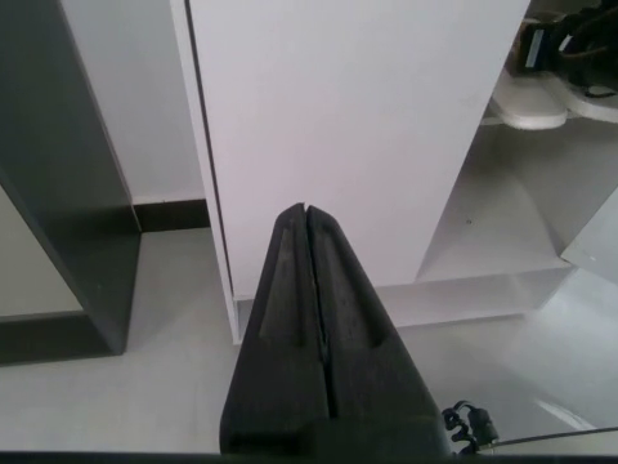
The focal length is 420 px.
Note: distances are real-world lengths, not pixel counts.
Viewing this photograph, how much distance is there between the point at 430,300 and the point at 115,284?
0.465 metres

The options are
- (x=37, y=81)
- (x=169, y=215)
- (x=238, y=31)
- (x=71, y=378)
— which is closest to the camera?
(x=238, y=31)

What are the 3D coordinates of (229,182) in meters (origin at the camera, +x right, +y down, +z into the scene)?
(-0.072, -0.044, 0.379)

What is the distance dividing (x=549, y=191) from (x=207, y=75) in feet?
1.619

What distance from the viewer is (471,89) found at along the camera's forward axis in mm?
347

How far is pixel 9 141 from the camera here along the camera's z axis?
13.41 inches

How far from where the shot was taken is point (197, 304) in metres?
0.657

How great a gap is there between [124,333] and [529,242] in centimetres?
57.5

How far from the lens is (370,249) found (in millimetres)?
480

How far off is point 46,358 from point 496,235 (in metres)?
0.641

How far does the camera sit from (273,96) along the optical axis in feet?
1.060

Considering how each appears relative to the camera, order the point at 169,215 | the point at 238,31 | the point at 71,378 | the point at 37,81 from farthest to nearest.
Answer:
the point at 169,215 > the point at 71,378 > the point at 37,81 > the point at 238,31

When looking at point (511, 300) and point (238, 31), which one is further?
point (511, 300)

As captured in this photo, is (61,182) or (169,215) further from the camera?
(169,215)

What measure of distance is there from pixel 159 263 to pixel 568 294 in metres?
0.665

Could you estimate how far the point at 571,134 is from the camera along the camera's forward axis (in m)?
0.551

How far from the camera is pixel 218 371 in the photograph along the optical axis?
1.946ft

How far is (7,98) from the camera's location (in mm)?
341

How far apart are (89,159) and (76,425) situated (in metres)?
0.350

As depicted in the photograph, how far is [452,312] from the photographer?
0.659 meters

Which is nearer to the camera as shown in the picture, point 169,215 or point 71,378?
point 71,378

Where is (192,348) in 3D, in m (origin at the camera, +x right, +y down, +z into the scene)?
(-0.173, 0.171, 0.611)

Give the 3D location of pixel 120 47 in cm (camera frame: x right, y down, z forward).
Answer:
(-23.4, -22.9, 50.9)
